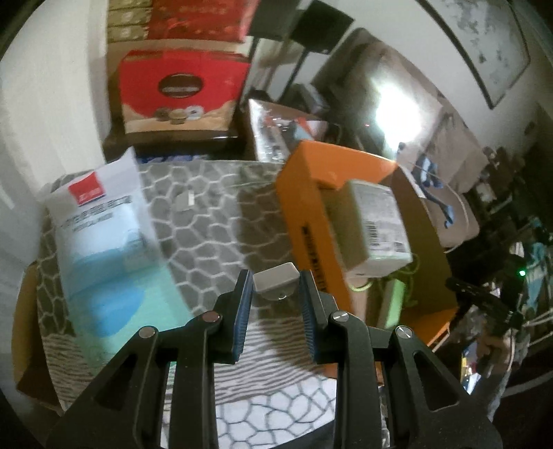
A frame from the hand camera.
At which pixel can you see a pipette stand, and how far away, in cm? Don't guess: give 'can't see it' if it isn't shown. can't see it
In this picture, how far from the camera is the orange cardboard box at (303, 193)? Don't guess: give 'can't see it' if it isn't shown. 25.1 cm
Depth of the small grey block at (275, 280) from the viewer? Don't guess: give 'can't see it' if it isn't shown. 12.2 cm
Locate the mask packet with one point. Don't guess: give 'can't see it' if it isn't shown. (100, 235)
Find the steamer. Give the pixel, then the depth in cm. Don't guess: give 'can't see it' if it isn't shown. can't see it
If I'm looking through this camera, how far away is the patterned table at (221, 221)? Don't guess: give 'can't see it' if it isn't shown. 27.1 cm
Where along the depth axis is pixel (324, 360), counting from the camera? 6.4 cm
Not the pixel distance, the real one: how far is pixel (223, 123) from pixel (102, 193)? 47.5 cm
